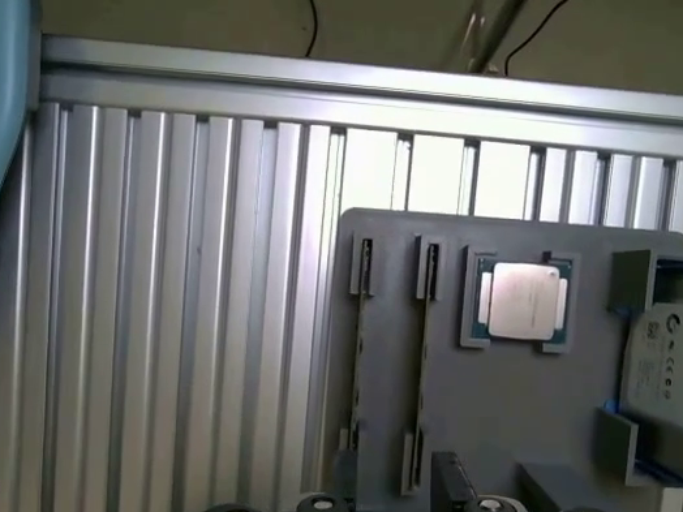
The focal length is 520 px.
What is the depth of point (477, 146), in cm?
30.6
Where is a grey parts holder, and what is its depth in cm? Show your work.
Position in the image: (412, 391)
Opposite edges: (328, 373), (616, 394)
Apparent span = sqrt((616 - 328)**2 + (394 - 373)**2) = 289 px
True span ~ 17.2 cm
Distance = focal length * true span / apparent span = 520 * 17.2 / 289 = 30.9 cm
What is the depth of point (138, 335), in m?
0.308
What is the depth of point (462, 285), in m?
0.298
